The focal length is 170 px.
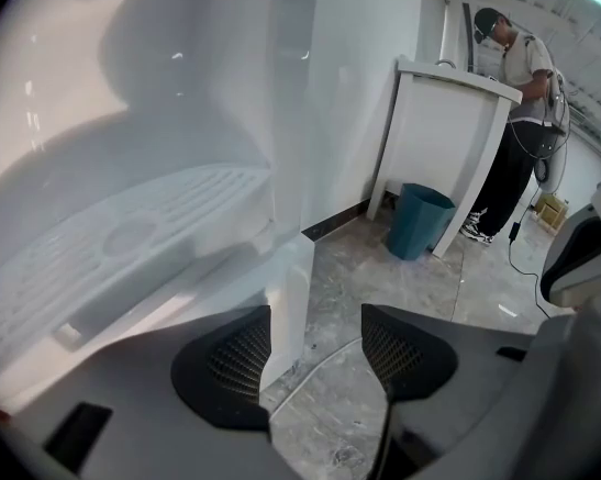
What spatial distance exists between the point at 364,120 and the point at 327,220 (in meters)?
0.433

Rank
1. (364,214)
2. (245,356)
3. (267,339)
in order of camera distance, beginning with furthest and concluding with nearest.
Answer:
(364,214)
(267,339)
(245,356)

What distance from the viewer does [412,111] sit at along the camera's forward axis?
499mm

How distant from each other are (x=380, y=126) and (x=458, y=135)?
0.339 meters

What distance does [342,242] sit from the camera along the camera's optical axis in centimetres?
73.2

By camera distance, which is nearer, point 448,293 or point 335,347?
point 335,347

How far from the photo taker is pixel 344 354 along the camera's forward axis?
15.26 inches

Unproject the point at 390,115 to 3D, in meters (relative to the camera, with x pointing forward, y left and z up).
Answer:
(0.594, -0.419, 0.590)

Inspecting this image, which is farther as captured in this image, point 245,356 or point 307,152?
point 307,152

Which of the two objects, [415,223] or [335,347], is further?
[415,223]

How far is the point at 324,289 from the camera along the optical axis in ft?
1.791

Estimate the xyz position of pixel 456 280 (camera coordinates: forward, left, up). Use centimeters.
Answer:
(55.0, -68.4, -19.7)

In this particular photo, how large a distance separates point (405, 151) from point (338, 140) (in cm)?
38.2

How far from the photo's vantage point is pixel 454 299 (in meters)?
0.484

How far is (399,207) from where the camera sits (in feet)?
1.938

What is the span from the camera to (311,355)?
388 millimetres

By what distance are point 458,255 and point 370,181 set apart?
642mm

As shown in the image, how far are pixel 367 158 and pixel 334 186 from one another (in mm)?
235

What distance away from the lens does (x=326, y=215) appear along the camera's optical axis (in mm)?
680

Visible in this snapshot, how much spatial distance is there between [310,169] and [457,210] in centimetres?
64.9

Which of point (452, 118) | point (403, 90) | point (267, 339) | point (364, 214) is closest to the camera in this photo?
point (267, 339)

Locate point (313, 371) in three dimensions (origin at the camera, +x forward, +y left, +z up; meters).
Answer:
(0.355, -0.026, -0.327)

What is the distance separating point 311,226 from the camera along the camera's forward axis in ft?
2.131
